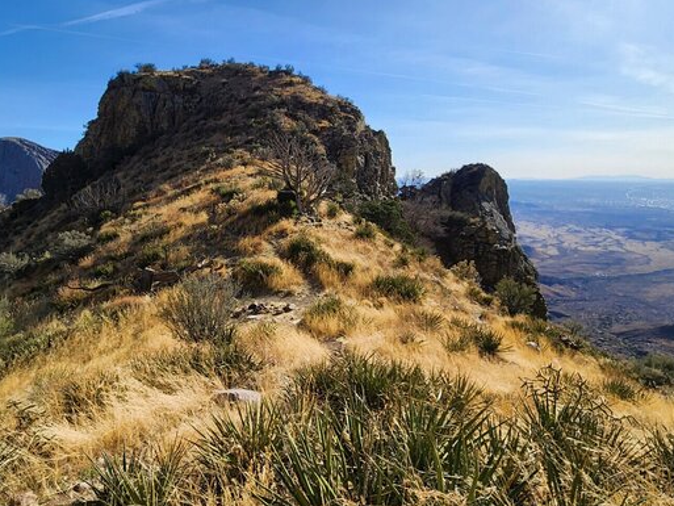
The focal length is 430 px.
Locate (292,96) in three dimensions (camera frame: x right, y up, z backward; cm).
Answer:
(-428, 1475, -4002)

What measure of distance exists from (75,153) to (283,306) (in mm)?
40962

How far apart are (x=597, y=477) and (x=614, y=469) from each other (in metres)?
0.24

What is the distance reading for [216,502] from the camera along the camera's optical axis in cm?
266

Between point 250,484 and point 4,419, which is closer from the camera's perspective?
point 250,484

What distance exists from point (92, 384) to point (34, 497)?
1742 mm

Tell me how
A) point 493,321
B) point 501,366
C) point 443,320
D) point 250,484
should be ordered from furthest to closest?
point 493,321 → point 443,320 → point 501,366 → point 250,484

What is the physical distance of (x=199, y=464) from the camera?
303 centimetres

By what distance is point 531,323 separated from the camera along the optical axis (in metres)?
12.5

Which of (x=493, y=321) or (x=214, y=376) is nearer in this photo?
(x=214, y=376)

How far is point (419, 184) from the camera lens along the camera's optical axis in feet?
149

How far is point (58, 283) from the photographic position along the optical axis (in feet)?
43.3

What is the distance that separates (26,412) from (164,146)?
118 ft

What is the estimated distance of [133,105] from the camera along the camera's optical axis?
40.2 metres

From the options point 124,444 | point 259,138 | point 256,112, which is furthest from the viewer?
point 256,112

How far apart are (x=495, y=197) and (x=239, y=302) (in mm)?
39355

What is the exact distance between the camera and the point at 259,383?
4958 mm

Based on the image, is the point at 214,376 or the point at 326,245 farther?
the point at 326,245

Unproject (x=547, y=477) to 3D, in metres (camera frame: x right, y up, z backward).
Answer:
(1.20, -1.29, -2.61)

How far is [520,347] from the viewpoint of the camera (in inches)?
375

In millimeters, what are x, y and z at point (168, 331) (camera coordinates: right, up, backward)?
(-2842, -1316, -7127)

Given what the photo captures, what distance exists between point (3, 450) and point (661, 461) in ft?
16.7

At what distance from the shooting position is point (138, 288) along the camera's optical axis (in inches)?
434
